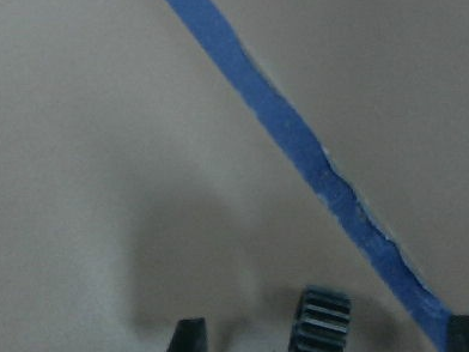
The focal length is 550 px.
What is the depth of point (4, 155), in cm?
15.4
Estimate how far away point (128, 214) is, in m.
0.15
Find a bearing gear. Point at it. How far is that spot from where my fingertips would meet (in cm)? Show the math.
Where the fingertips would meet: pixel (324, 342), depth ~ 16.0 cm
Bearing gear: pixel (320, 328), depth ~ 14.8 cm
Ahead = object depth - fingertip depth = 14.8 - 16.0 = -1.2 cm
Right of the fingertips ~ -0.2 cm
Down from the fingertips ~ -0.8 cm
Total distance = sqrt(ahead**2 + right**2 + down**2) = sqrt((-1.2)**2 + (-0.2)**2 + (-0.8)**2) = 1.5 cm
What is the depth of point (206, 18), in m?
0.15
